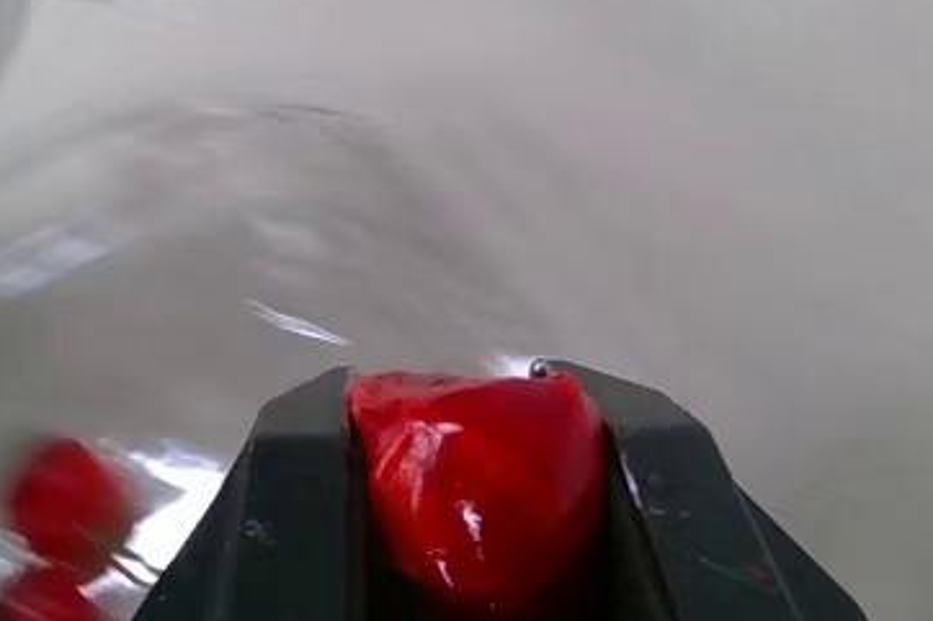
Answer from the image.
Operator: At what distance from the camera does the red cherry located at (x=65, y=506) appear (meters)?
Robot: 0.244 m
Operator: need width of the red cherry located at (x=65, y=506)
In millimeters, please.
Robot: 29 mm
